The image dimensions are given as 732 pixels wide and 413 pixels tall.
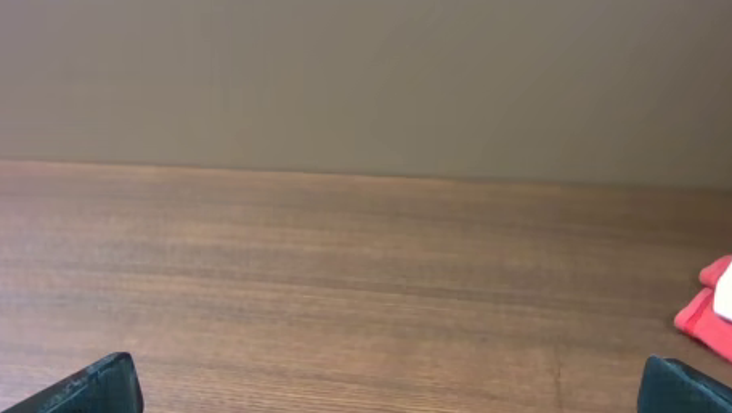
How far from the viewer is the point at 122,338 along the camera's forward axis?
0.39 metres

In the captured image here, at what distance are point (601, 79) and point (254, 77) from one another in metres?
0.38

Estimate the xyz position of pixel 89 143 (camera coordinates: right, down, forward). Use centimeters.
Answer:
(-34.7, -8.0, 67.6)

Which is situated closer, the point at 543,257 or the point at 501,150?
the point at 543,257

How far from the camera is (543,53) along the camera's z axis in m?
0.53

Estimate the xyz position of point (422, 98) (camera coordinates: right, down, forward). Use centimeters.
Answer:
(6.5, -12.1, 57.9)

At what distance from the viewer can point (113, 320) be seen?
1.351 feet

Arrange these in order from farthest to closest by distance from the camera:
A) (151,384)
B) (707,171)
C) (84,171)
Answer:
(84,171)
(707,171)
(151,384)

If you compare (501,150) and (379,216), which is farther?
(501,150)

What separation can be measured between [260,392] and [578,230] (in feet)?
1.11

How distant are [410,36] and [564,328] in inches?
13.12

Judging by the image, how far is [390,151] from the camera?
617mm

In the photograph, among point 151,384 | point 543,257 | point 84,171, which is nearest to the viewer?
point 151,384

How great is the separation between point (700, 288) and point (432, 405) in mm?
262

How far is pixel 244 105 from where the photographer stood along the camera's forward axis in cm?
61.6

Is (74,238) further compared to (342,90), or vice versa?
(342,90)

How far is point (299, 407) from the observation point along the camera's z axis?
330 millimetres

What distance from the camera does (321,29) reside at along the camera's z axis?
558mm

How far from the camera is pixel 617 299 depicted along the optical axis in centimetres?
41.0

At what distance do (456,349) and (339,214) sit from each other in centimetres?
22.3

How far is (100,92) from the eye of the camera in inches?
25.07

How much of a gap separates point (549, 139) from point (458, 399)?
352 millimetres

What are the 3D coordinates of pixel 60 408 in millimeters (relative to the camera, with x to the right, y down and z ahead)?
(-42, 28, 76)
